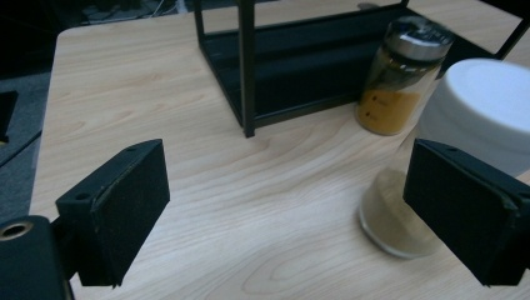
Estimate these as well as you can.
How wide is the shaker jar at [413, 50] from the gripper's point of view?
Just about 0.052 m.
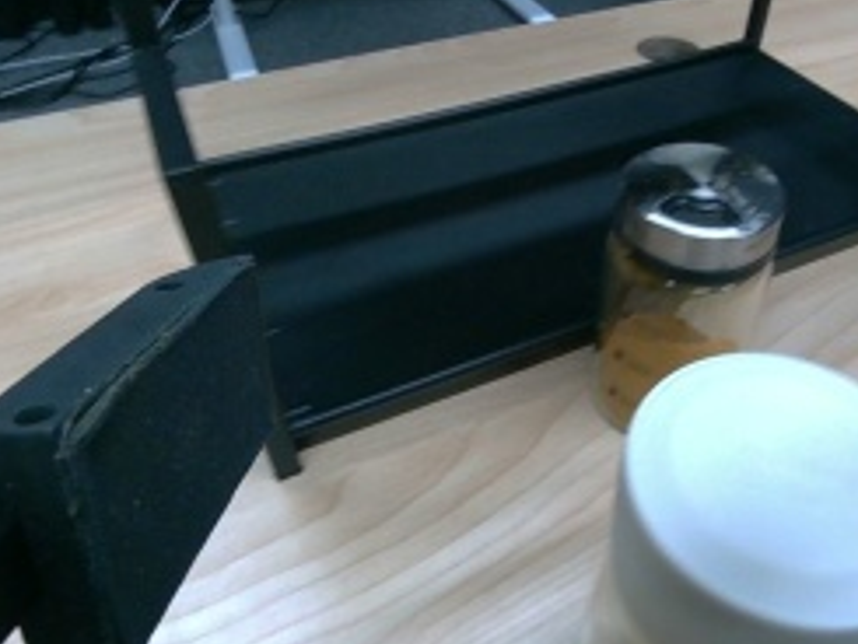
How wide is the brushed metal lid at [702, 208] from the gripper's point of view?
Just about 0.048 m.
